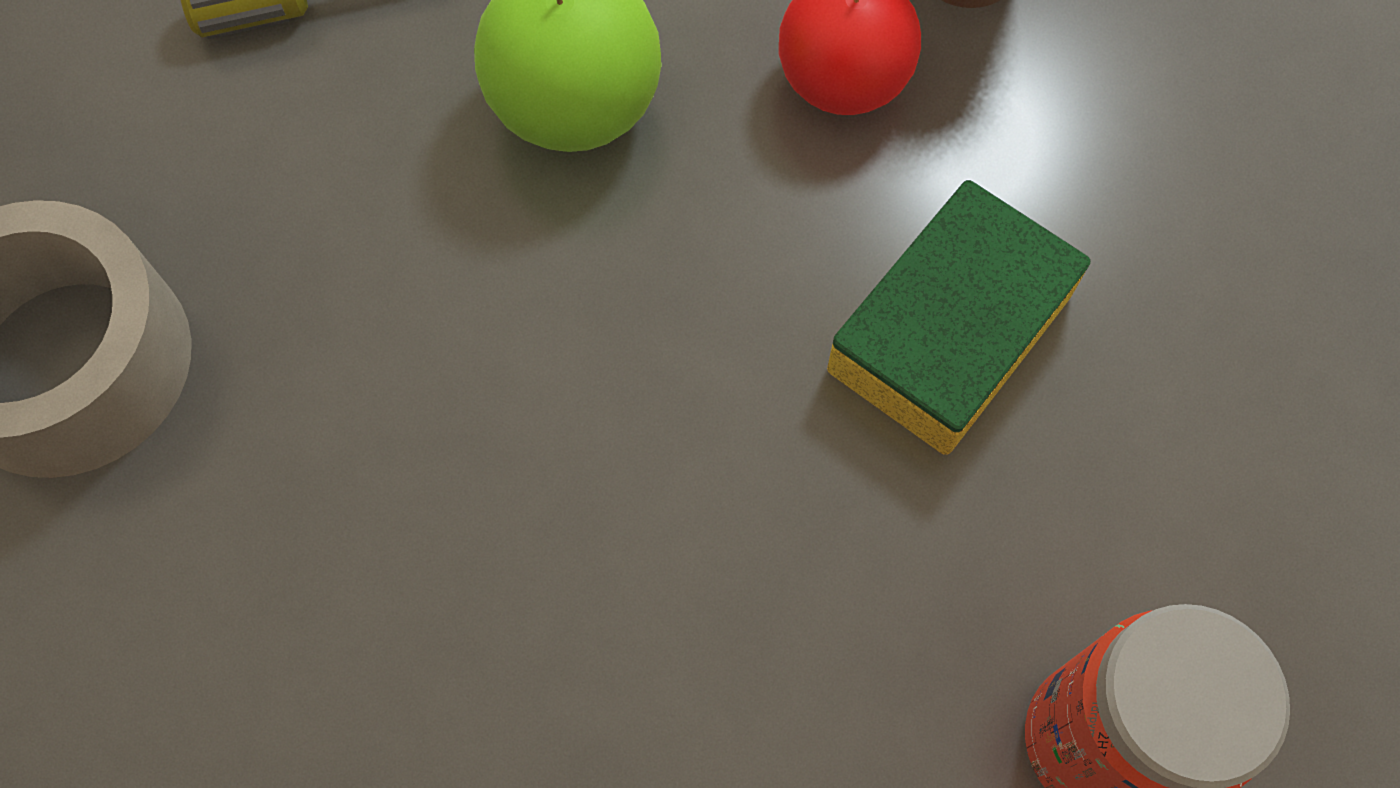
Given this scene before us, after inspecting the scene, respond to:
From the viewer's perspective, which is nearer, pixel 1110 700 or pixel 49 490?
pixel 1110 700

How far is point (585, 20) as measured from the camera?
55.7cm

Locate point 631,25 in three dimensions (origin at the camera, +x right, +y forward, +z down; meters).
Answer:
(-0.029, 0.567, -0.156)

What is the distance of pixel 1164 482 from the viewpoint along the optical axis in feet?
1.832

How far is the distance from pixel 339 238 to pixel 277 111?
0.251 ft

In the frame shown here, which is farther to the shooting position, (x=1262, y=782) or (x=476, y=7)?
(x=476, y=7)

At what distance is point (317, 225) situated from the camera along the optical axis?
0.605m

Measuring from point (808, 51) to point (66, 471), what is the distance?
0.361 meters

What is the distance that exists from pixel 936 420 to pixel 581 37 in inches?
8.47

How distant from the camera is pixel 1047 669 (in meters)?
0.529

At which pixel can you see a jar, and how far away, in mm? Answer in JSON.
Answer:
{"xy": [1161, 706], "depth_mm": 415}

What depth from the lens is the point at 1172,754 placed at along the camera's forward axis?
16.12 inches

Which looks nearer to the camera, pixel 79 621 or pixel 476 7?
pixel 79 621

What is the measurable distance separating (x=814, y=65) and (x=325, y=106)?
23.1 cm

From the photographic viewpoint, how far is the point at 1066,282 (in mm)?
556

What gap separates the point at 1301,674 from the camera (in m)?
0.528

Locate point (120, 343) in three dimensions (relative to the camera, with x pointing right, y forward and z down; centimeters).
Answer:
(-23.0, 53.1, -2.0)

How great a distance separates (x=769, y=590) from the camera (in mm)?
542
